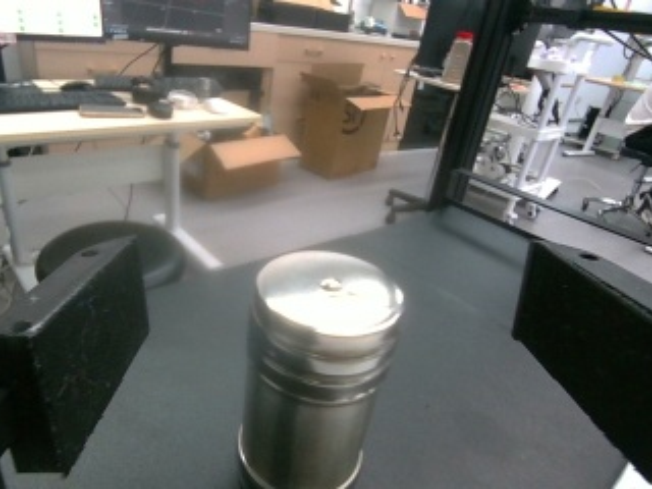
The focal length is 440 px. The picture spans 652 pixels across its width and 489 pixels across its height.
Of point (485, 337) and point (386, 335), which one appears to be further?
point (485, 337)

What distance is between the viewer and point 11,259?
4.667 ft

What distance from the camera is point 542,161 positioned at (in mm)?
2705

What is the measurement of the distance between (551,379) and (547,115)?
2467mm

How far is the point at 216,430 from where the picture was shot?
0.163m

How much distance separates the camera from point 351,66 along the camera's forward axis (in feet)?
9.492

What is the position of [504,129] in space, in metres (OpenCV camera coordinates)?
(0.950, -0.619, 2.469)

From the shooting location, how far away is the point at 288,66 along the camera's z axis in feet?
8.666

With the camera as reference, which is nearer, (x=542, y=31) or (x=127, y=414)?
(x=127, y=414)

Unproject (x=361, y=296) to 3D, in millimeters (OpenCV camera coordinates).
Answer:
(9, 14, 117)

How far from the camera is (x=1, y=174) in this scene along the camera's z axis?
4.108ft

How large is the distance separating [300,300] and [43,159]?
1578 millimetres

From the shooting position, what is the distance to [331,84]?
258.6cm

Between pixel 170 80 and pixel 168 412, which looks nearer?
pixel 168 412

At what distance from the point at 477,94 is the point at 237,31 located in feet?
2.750

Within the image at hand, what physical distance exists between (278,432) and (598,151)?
5442mm

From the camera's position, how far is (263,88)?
8.540 feet

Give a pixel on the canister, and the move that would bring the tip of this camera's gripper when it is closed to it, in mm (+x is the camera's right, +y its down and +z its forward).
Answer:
[318,371], offset (-1, 23, -6)
